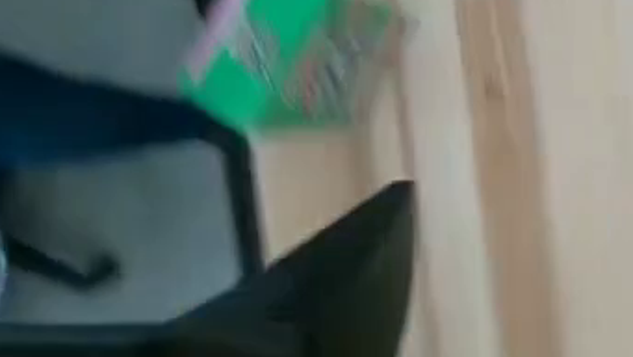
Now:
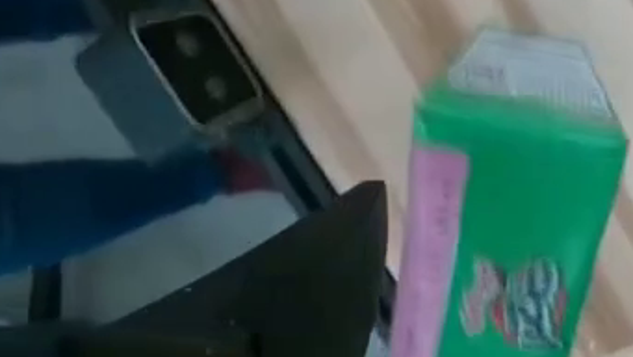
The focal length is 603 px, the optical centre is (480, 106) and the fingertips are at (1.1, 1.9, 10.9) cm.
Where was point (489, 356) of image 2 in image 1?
[242, 76]
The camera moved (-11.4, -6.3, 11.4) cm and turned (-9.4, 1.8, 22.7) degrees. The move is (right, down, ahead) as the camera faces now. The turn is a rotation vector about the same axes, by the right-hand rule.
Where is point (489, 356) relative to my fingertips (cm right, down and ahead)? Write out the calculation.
Same point in image 1: (242, 76)
Lens distortion: small
With the camera's turn undone = (242, 76) rotated by (9.4, -1.8, -22.7) degrees = (206, 78)
Parallax in x = 206 - 489 = -283 px
Pixels from centre = 206 - 480 = -274 px
Depth = (focal length × move right - pixels from centre × move ahead) / parallax = (603 × (-11.4) - (-274) × 11.4) / (-283) = (-6874.2 - (-3123.6)) / (-283) = -3750.6 / (-283) = 13.3 cm
Right of the camera = (x - centre x) × depth / focal length = (489 - 480) × 13.3 / 603 = 0.2 cm
Down from the camera = (y - centre y) × depth / focal length = (356 - 106) × 13.3 / 603 = 5.5 cm
Offset = (right, down, depth) - fingertips = (0.2, 5.5, 13.3) - (1.1, 1.9, 10.9) = (-0.9, 3.6, 2.4) cm
Between the fingers? no
